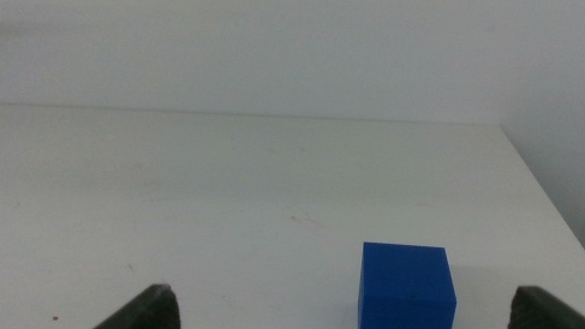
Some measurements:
Measured from the camera, point (300, 243) is 41.6cm away.
Along the camera's viewing axis, the blue cube seen at (405, 303) is 28.2cm out.
The image puts point (201, 63) at a depth of 63.0cm.
From the look of it, point (17, 22) is 62.3cm from the camera.
Checking point (299, 324) against point (433, 132), the one with less depth is point (299, 324).
